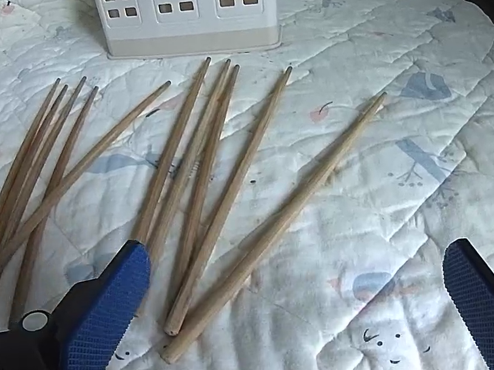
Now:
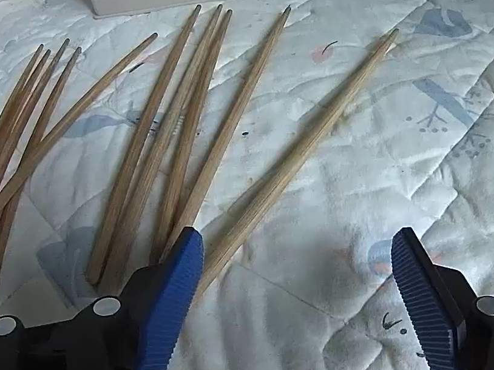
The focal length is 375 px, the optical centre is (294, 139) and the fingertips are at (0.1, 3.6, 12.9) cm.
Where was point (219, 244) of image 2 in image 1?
[233, 272]
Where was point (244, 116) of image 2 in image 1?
[252, 166]
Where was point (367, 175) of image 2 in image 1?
[354, 221]
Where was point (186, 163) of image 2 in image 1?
[202, 204]
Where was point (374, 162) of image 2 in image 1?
[360, 210]
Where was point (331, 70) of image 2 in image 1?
[326, 128]
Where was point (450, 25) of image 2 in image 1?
[432, 89]
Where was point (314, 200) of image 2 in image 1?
[310, 239]
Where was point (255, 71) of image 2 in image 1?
[261, 126]
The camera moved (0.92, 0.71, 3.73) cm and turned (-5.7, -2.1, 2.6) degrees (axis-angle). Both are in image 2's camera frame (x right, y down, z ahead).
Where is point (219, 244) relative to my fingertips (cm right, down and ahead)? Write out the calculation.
Same point in image 1: (233, 272)
Lens distortion: small
Corrected for the turn = (233, 272) rotated by (5.7, 2.1, -2.6) degrees = (254, 233)
Parallax in x = 254 - 219 = 35 px
Pixels from centre = 254 - 294 = -40 px
Depth = (focal length * move right - pixels from centre * move ahead) / parallax = (375 * 0.92 - (-40) * 3.73) / 35 = (345 - (-149.2)) / 35 = 494.2 / 35 = 14.1 cm
Right of the camera ≈ -2.9 cm
Down from the camera ≈ 4.1 cm
Offset = (right, down, depth) - fingertips = (-2.9, 4.1, 14.1) - (0.1, 3.6, 12.9) = (-3.0, 0.5, 1.2) cm
Between the fingers? maybe
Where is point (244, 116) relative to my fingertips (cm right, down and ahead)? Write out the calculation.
Same point in image 1: (252, 166)
Lens distortion: small
Corrected for the turn = (252, 166) rotated by (5.7, 2.1, -2.6) degrees = (266, 130)
Parallax in x = 266 - 244 = 22 px
Pixels from centre = 266 - 294 = -28 px
Depth = (focal length * move right - pixels from centre * move ahead) / parallax = (375 * 0.92 - (-28) * 3.73) / 22 = (345 - (-104.44)) / 22 = 449.44 / 22 = 20.4 cm
Right of the camera = (x - centre x) * depth / focal length = (244 - 294) * 20.4 / 375 = -2.7 cm
Down from the camera = (y - centre y) * depth / focal length = (116 - 139) * 20.4 / 375 = -1.3 cm
Offset = (right, down, depth) - fingertips = (-2.7, -1.3, 20.4) - (0.1, 3.6, 12.9) = (-2.8, -4.9, 7.5) cm
Between the fingers? no
